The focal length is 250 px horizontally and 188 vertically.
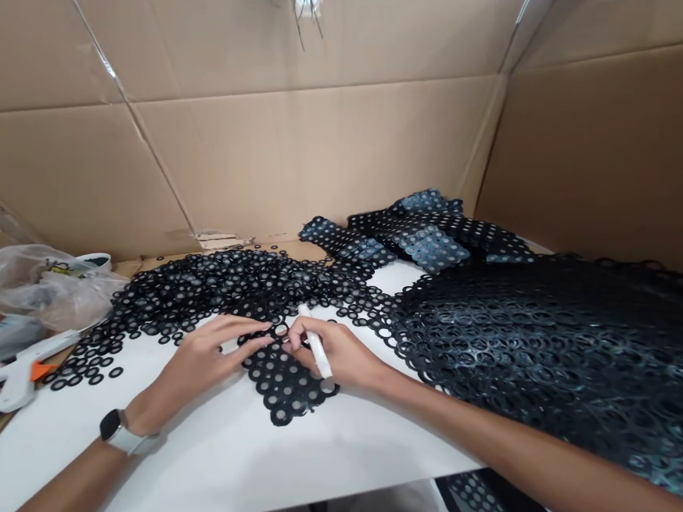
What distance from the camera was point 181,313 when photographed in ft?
1.438

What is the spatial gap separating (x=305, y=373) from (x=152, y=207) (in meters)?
0.563

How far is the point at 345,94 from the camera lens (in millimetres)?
473

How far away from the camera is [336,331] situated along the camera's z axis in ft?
1.057

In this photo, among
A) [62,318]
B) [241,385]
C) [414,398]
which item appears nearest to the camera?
[414,398]

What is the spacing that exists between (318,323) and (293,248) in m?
0.378

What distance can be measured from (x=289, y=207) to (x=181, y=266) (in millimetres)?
318

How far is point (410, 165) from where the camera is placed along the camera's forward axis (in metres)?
0.642

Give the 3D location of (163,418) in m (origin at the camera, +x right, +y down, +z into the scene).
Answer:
(-0.197, 0.238, 0.259)

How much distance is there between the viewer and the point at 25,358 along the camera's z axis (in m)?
0.322

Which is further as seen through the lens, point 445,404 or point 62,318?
point 62,318

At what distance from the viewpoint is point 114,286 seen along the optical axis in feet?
1.526

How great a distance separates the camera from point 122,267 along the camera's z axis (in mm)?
559

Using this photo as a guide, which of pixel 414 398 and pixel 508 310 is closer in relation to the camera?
pixel 414 398

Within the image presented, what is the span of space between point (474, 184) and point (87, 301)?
0.949m

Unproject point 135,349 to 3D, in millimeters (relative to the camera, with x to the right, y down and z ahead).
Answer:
(-344, 209, 377)

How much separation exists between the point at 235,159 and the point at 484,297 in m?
0.586

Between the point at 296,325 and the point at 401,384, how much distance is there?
14.3 centimetres

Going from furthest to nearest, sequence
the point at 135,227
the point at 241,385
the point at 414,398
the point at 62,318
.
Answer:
the point at 135,227, the point at 62,318, the point at 241,385, the point at 414,398

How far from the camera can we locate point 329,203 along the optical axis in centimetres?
65.1

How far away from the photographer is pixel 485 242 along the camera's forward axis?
555mm

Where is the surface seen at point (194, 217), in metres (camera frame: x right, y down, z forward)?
(-0.368, -0.129, 0.567)
